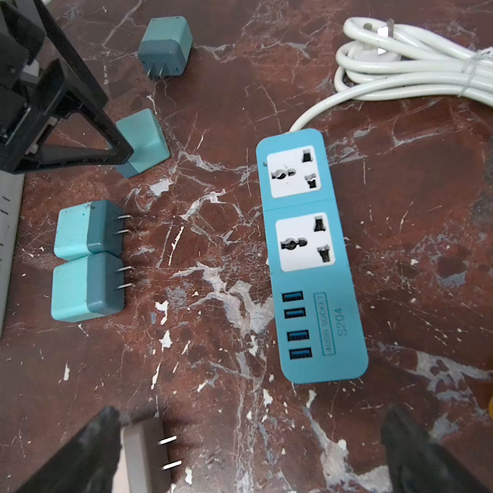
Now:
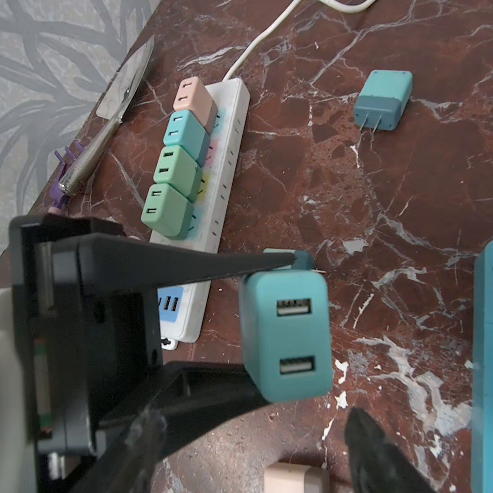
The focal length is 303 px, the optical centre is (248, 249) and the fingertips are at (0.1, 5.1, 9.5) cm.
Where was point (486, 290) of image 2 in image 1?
[261, 184]
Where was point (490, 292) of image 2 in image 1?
[264, 184]
